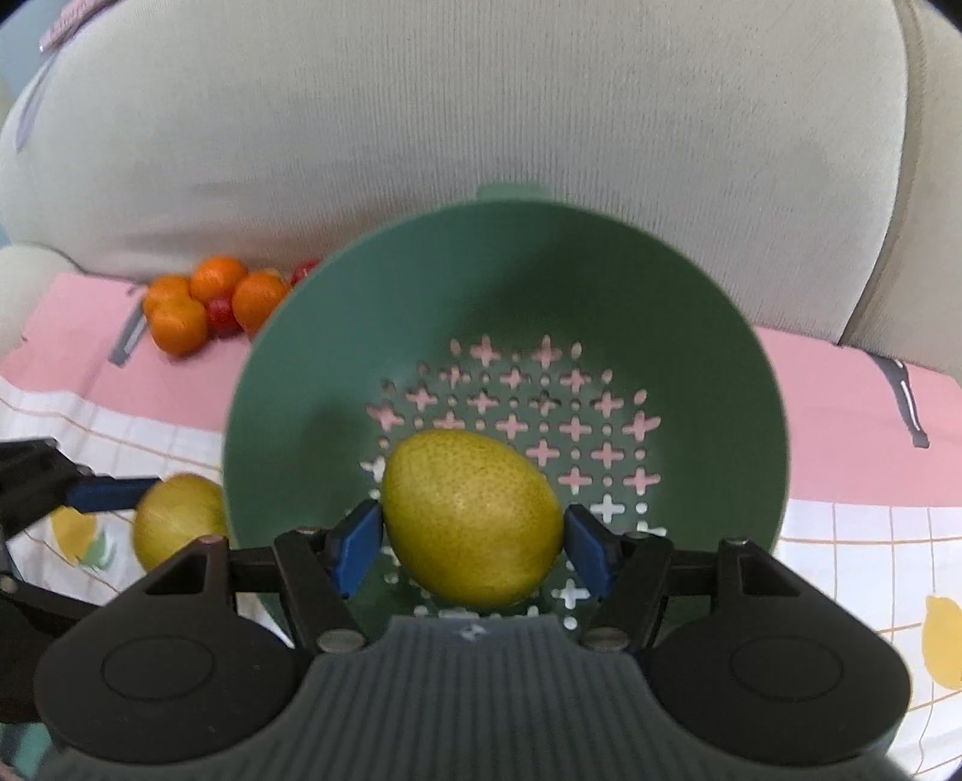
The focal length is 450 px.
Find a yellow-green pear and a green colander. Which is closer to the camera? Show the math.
Yellow-green pear: at (472, 517), depth ≈ 11.1 cm
Green colander: at (710, 337), depth ≈ 15.6 cm
Depths: 11.1 < 15.6
Closer: yellow-green pear
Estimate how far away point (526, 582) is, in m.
0.115
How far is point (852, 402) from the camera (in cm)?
18.1
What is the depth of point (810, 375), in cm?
19.3
